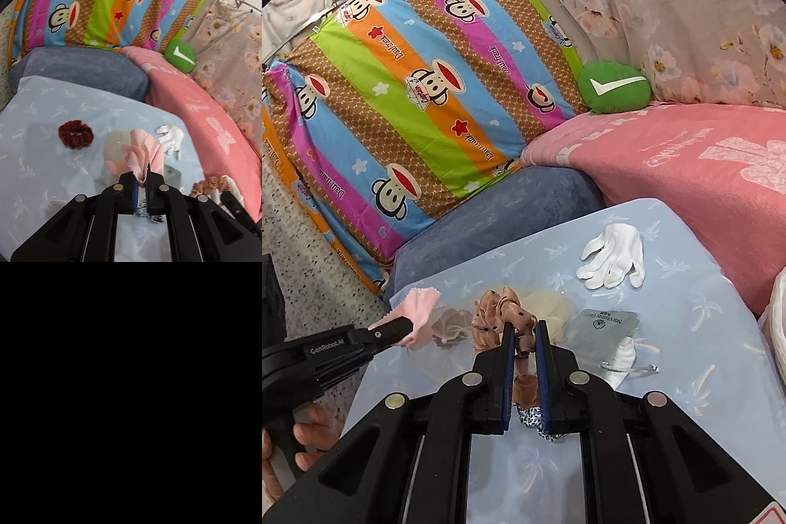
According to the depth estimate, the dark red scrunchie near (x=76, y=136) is 9.5 inches from the camera.
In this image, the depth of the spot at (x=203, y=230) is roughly 1.6 inches.
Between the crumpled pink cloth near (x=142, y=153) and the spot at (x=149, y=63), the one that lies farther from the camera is the spot at (x=149, y=63).
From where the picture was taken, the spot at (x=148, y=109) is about 17.9 inches away.
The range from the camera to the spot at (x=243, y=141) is 25.8 inches.
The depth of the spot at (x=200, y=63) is 37.7 inches.
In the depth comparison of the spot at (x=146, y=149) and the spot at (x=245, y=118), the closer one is the spot at (x=146, y=149).
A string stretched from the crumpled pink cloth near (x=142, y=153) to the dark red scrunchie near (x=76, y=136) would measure 7.0 inches.
